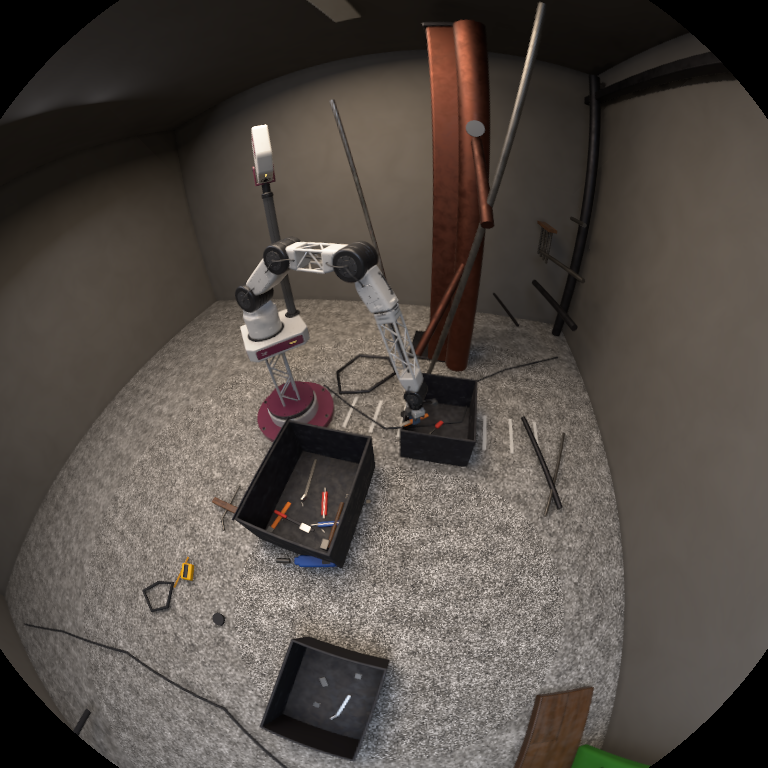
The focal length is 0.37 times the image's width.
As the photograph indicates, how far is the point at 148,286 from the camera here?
93.62 inches

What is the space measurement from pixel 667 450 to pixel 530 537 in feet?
2.815

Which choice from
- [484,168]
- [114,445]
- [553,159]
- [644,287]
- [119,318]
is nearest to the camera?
[484,168]

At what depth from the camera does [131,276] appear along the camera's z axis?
2102 millimetres

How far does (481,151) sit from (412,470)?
5.825ft

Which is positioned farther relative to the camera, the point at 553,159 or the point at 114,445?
the point at 114,445

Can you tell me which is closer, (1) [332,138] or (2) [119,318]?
(1) [332,138]

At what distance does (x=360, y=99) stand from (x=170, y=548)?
369.0 cm

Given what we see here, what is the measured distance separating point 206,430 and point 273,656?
5.230ft

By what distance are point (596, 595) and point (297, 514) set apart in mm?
1676

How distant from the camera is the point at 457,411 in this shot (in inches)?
72.30

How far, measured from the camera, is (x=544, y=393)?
1.918 m

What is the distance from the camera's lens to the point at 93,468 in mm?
1459

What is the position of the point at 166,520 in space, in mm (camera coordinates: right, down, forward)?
(-1378, 865, 1256)

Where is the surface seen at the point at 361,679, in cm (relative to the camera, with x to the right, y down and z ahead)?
(-9.6, 126.6, 72.2)

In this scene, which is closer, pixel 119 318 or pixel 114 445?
pixel 114 445

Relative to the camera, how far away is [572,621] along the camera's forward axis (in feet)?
2.586

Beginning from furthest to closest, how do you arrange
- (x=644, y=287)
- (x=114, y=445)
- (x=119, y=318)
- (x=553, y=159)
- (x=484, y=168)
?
(x=119, y=318)
(x=114, y=445)
(x=553, y=159)
(x=644, y=287)
(x=484, y=168)

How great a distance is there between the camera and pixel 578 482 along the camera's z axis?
135.7 centimetres

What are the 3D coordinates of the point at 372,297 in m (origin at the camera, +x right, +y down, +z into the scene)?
(-0.041, -0.306, 0.963)

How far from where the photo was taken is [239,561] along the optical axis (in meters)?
1.138

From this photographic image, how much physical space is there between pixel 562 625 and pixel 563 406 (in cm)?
150.0

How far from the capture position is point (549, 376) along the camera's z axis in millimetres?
2053
